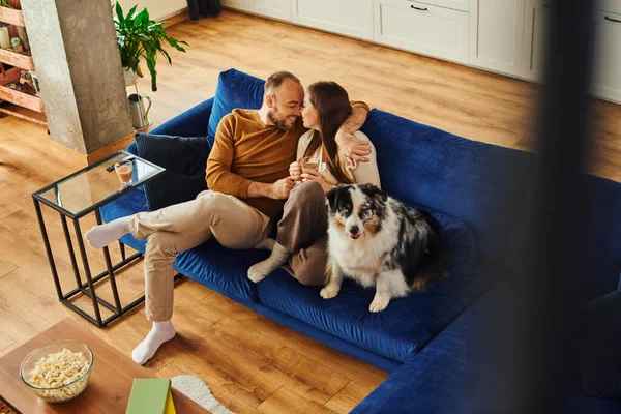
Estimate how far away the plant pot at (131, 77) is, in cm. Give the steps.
Endpoints: (129, 68), (129, 86)
Physical span ~ 10.8 cm
Apparent span = 86 - 68 = 18 px
Focal length ~ 750 px
Depth = focal length * physical span / apparent span = 750 * 10.8 / 18 = 450.0 cm
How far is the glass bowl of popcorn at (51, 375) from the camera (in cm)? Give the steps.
Endpoints: (19, 371), (90, 371)
Physical span ~ 22.0 cm
Apparent span = 90 - 19 = 71 px
Depth = focal length * physical span / apparent span = 750 * 22.0 / 71 = 232.4 cm
